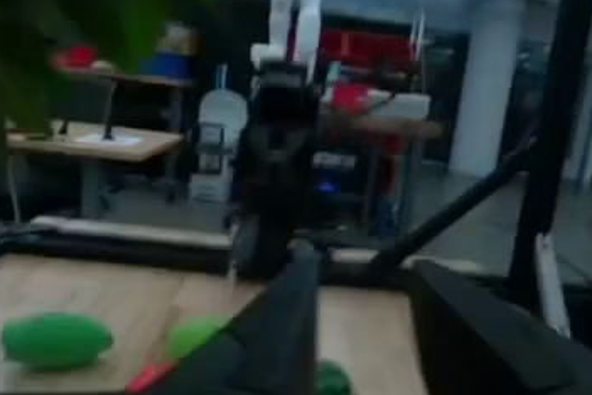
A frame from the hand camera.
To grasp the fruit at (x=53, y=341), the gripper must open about 4.8 cm.
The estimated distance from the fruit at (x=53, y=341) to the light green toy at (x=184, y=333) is 11.3 cm.
